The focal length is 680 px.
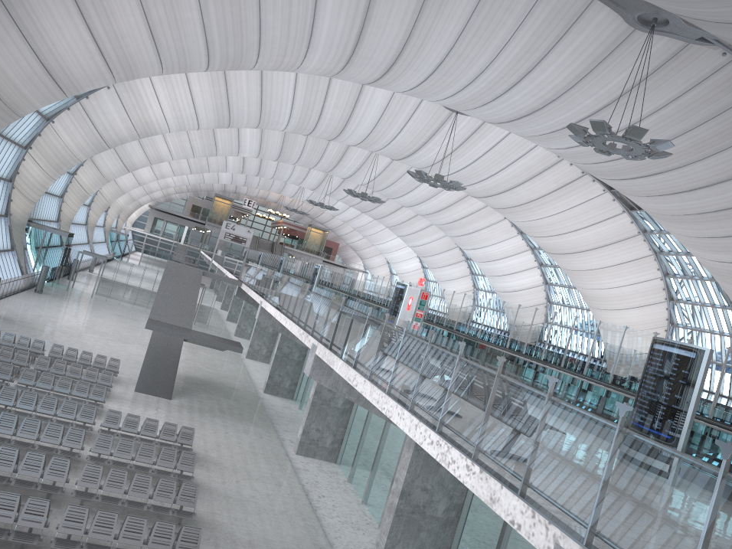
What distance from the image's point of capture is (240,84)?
43179mm

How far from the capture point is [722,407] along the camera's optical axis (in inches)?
463

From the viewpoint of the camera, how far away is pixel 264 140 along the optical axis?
63.3m

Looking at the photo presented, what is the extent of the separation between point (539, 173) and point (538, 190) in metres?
1.95

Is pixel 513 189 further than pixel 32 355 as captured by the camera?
Yes

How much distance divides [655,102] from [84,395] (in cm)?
2606

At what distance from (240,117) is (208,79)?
492 cm

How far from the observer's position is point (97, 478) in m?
15.3

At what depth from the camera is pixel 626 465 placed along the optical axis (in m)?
4.65

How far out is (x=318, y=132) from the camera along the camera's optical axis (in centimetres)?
4999

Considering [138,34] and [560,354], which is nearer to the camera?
[560,354]

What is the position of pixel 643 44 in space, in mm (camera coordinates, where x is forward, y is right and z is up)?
(25555, 10460, 8656)

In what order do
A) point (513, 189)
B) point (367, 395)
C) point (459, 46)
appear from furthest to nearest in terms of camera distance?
point (513, 189)
point (459, 46)
point (367, 395)

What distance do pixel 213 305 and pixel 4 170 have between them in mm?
17607

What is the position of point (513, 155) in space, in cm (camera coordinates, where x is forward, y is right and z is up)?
(4743, 1030, 835)

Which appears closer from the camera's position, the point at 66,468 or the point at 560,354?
the point at 66,468

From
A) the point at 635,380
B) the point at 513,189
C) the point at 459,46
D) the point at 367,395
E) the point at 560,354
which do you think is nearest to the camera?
the point at 367,395

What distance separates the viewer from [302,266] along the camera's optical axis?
53702 millimetres

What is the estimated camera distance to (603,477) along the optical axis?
190 inches

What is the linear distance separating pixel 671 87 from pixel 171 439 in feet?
80.7

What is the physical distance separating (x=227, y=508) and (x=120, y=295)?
36709 millimetres

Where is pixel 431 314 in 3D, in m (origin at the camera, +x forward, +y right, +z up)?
(25.54, 2.46, -1.50)

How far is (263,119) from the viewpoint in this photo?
47.7 m
